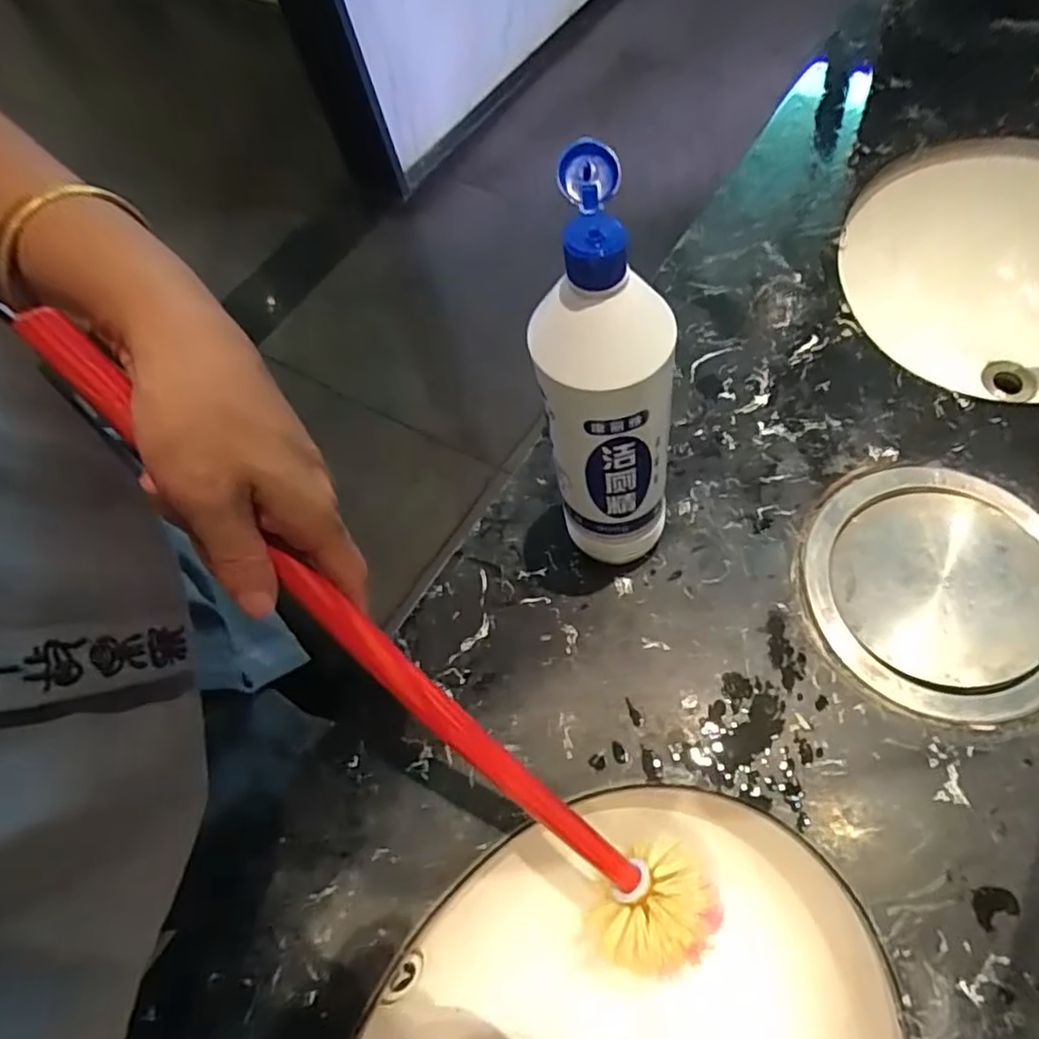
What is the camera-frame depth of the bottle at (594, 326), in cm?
38.1
